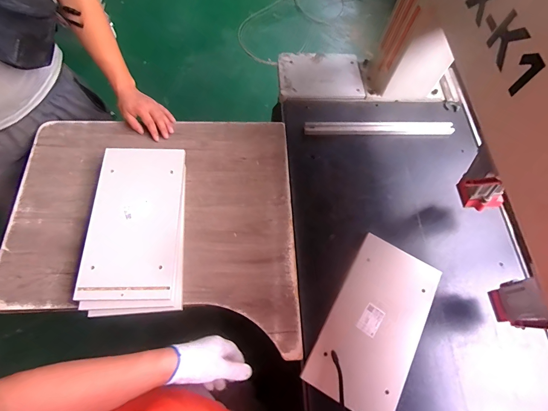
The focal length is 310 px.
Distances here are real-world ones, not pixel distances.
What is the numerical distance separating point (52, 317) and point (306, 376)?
147.0cm

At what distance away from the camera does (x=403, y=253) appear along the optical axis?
727 millimetres

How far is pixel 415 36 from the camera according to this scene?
760 millimetres

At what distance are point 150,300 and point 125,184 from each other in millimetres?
269

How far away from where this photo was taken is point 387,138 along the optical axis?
0.88 meters

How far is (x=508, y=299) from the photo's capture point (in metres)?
0.58

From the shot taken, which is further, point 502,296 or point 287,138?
point 287,138

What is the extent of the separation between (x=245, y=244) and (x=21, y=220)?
1.755 ft

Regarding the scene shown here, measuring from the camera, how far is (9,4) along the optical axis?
0.56 m

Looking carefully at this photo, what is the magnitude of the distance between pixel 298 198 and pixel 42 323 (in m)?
1.51

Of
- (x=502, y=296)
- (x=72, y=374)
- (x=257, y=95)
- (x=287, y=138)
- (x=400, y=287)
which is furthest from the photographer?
(x=257, y=95)

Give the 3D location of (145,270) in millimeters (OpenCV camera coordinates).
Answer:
(-264, 132, 633)

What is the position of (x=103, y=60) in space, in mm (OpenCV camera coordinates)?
(-428, -366, 777)

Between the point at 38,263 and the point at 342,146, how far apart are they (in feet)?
2.59

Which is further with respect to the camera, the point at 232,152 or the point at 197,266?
the point at 232,152

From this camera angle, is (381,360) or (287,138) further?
(287,138)

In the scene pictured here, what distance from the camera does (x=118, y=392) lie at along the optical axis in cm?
44.4

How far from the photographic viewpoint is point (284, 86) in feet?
3.04

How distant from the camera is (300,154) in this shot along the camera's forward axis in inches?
33.16

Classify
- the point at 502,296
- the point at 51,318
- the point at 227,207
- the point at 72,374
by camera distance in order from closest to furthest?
the point at 72,374 < the point at 502,296 < the point at 227,207 < the point at 51,318

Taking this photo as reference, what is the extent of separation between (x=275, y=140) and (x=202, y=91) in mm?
1412

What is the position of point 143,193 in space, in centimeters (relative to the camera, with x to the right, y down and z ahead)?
(-29.6, -2.8, 70.0)

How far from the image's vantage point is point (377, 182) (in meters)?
0.82
